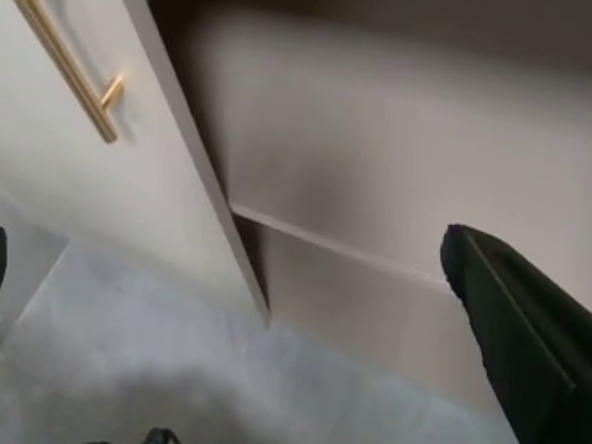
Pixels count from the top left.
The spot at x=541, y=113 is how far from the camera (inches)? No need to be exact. 22
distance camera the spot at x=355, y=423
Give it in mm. 826
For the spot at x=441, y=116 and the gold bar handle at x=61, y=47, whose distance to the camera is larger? spot at x=441, y=116
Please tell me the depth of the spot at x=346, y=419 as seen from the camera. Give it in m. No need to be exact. 0.83
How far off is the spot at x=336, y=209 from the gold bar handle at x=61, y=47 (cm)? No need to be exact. 30
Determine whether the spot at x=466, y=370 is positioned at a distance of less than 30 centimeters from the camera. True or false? False.
